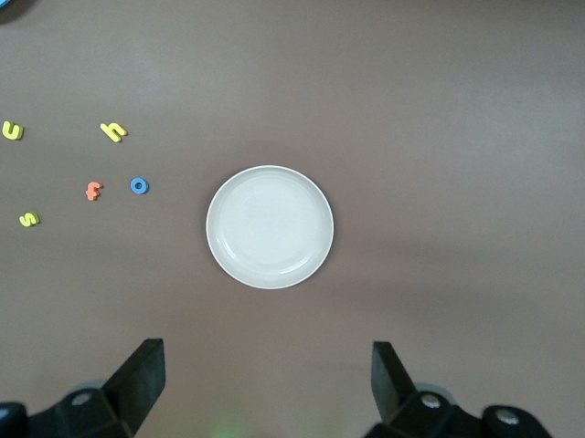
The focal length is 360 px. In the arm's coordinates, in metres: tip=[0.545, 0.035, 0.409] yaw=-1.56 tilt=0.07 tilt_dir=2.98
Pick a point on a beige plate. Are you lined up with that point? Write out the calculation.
Beige plate: at (269, 225)
Going straight down, the gripper lands at: (288, 209)
Offset right in the image ≈ -0.032 m
Offset up in the image ≈ -0.026 m
Image right, in the arm's axes = (cos(yaw), sin(yaw)) = (cos(-1.56), sin(-1.56)) = (0.011, -1.000)
Image up, in the arm's axes = (-sin(yaw), cos(yaw)) = (1.000, 0.011)
Move = offset right * image right + offset up * image up = -0.032 * (0.011, -1.000) + (-0.026) * (1.000, 0.011) = (-0.026, 0.032) m
Target = tip + move = (0.545, 0.035) + (-0.026, 0.032) = (0.519, 0.067) m
Length of the move = sqrt((-0.026)^2 + 0.032^2) = 0.041 m
Lined up (within 0.02 m)? 0.041 >= 0.02, so no
